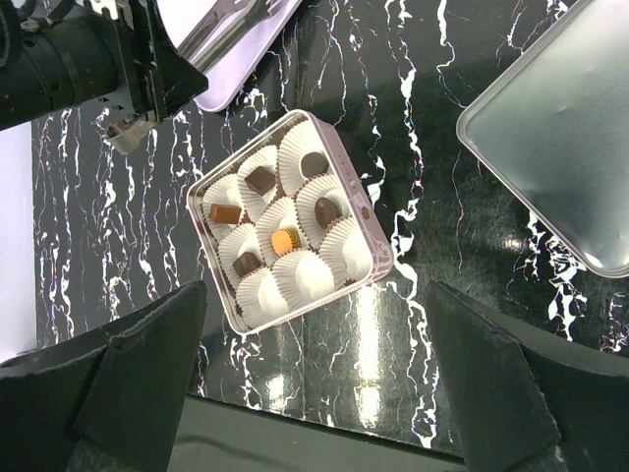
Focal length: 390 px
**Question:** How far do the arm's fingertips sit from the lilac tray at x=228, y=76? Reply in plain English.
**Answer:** Straight-line range from the fingertips to the lilac tray at x=228, y=76: 41.8 cm.

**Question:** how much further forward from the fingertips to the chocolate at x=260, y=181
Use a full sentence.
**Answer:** In the pointing direction, the distance still to close between the jaws and the chocolate at x=260, y=181 is 25.1 cm.

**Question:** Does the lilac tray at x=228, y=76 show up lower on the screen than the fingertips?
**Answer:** No.

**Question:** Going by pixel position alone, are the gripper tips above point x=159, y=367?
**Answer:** Yes.

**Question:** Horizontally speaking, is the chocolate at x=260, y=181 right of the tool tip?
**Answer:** No.

